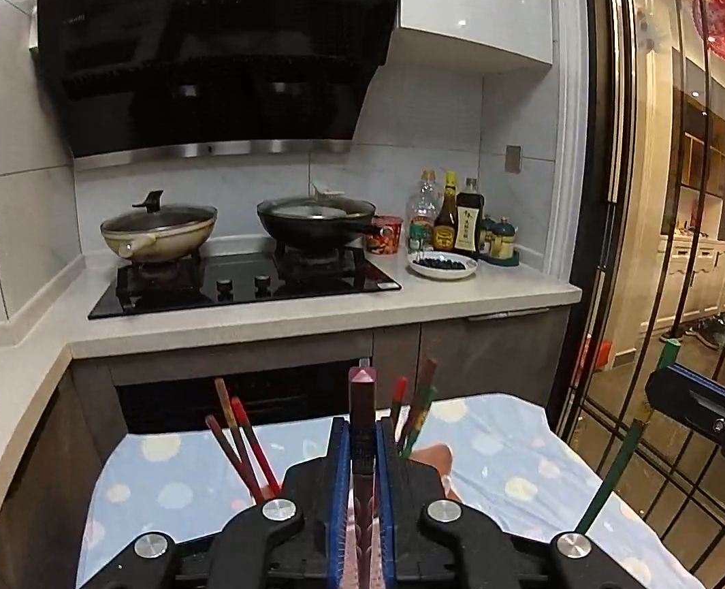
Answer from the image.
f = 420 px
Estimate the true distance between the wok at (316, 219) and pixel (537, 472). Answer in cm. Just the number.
74
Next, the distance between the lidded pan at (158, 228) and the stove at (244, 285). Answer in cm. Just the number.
26
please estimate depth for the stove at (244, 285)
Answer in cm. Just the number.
102
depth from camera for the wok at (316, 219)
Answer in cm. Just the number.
101
